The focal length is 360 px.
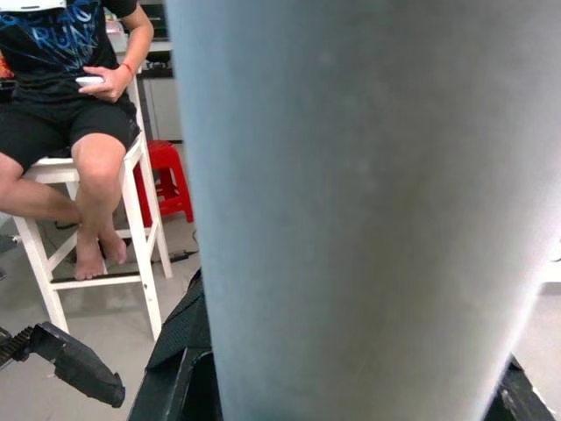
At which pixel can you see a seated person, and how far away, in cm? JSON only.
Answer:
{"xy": [66, 105], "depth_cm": 98.8}

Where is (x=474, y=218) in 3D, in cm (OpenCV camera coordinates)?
(2.5, 0.2, 4.5)

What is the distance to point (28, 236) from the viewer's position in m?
0.989

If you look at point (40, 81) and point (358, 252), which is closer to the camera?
point (358, 252)

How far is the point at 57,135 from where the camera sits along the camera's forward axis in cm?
99.2

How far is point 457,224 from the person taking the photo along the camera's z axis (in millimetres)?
45

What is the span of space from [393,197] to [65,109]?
115.9cm

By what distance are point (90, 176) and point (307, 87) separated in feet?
3.321

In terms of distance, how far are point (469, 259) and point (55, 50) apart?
1.171m

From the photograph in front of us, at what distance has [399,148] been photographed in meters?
0.042

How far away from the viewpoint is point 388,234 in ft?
0.151

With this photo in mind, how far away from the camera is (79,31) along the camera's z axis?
947 mm

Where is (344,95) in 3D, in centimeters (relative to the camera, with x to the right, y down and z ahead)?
(0.7, -1.3, 4.1)

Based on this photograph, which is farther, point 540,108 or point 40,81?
point 40,81

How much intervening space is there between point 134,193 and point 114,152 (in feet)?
0.447

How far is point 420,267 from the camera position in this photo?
0.157 ft

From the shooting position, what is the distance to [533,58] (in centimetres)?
3.9
